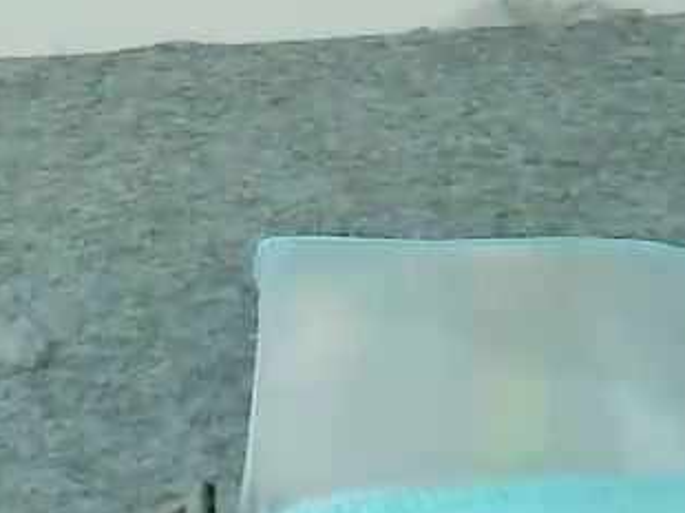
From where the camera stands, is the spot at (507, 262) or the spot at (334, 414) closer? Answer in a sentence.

The spot at (334, 414) is nearer.

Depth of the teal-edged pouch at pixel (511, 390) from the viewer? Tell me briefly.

9.6 inches.

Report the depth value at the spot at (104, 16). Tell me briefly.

About 17.5 inches.

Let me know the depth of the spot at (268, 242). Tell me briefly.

Depth: 13.0 inches.

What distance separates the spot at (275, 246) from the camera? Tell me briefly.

About 13.0 inches from the camera.

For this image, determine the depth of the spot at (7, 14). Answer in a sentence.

Its depth is about 17.5 inches.

